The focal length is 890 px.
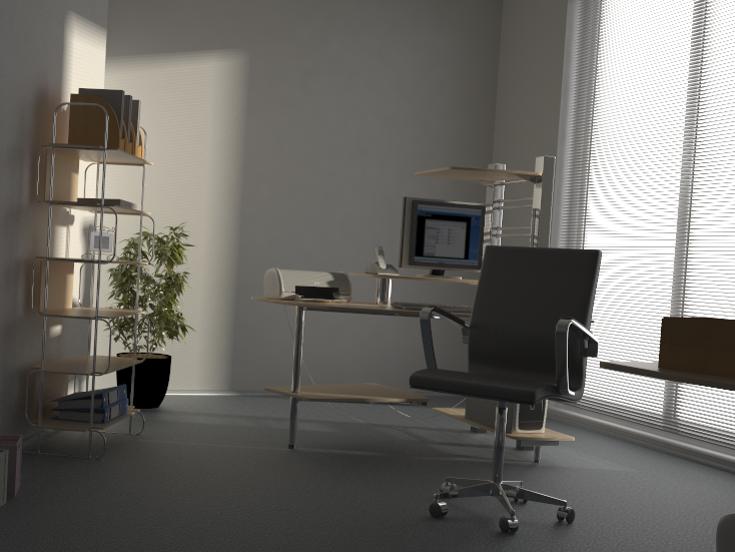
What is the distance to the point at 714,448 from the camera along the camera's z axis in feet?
16.1

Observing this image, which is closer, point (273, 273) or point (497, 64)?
point (273, 273)

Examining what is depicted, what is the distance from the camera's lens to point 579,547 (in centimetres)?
309

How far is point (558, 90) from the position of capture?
241 inches

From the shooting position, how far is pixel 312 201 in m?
6.22

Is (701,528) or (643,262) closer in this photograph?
(701,528)

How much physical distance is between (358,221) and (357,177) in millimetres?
313

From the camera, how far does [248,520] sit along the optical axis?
311 centimetres

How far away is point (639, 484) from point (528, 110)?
3113mm

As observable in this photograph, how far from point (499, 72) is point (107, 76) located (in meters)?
2.91

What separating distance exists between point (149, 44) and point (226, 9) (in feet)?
1.92

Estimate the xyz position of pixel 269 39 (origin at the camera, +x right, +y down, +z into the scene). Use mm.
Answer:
(-667, -1606, 6056)

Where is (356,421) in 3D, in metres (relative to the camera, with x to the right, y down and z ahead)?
(-0.06, 0.87, 5.31)

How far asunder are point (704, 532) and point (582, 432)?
208 cm

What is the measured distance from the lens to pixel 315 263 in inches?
246

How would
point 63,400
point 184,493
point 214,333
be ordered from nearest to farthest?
point 184,493 < point 63,400 < point 214,333

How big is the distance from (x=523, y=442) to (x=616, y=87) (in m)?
2.51

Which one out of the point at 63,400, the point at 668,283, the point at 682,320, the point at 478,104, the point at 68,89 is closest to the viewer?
the point at 682,320

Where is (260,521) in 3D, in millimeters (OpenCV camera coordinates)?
(-377, 869, 3105)

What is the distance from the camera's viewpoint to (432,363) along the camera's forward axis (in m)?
3.50

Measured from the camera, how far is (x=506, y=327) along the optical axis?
3.65 m

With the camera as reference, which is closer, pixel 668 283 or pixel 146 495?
pixel 146 495

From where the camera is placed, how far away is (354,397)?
436 centimetres
